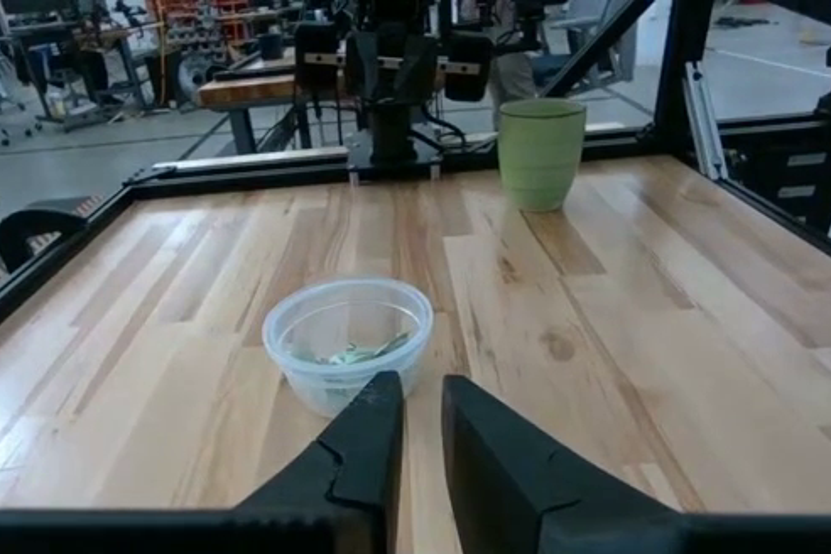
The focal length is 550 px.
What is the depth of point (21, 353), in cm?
45.1
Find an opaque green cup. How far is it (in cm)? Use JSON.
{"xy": [539, 137], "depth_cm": 54.7}
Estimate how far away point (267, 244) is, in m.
0.60
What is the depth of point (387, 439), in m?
0.08
